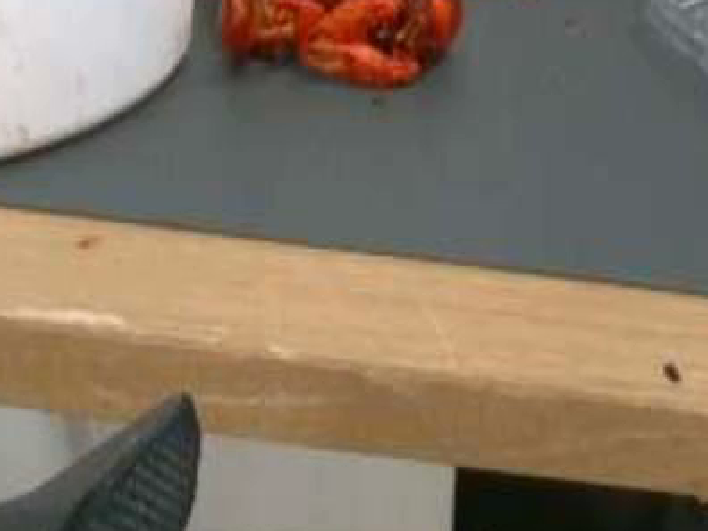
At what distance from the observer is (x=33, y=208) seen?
276mm

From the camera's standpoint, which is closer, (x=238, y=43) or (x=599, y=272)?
(x=599, y=272)

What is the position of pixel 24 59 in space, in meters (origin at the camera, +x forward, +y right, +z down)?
(0.282, -0.098, -0.046)

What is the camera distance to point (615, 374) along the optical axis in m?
0.218

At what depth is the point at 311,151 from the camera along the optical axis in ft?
1.009

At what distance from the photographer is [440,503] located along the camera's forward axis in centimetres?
111.4

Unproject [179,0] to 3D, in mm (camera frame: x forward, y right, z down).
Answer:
(334, -62, -72)

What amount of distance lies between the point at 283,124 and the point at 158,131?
0.140 ft

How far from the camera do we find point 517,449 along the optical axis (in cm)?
22.1

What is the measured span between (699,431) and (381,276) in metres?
0.094

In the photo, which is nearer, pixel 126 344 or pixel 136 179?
pixel 126 344

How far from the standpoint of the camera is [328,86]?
1.134 feet

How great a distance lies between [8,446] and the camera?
119.8cm

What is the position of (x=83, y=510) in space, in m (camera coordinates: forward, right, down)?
(0.095, -0.028, 0.019)

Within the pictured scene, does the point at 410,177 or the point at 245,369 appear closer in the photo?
the point at 245,369

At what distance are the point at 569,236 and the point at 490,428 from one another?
6.9cm

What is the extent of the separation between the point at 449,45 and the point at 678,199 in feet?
0.380

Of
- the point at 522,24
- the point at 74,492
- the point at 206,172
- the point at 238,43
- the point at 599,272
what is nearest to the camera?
the point at 74,492

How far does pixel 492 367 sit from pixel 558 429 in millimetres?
21

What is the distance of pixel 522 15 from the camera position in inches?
16.49

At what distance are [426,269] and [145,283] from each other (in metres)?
0.078

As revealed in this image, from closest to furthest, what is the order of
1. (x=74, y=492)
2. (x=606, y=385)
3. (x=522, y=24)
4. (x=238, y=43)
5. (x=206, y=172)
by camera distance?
(x=74, y=492) < (x=606, y=385) < (x=206, y=172) < (x=238, y=43) < (x=522, y=24)

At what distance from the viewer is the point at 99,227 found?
271 mm
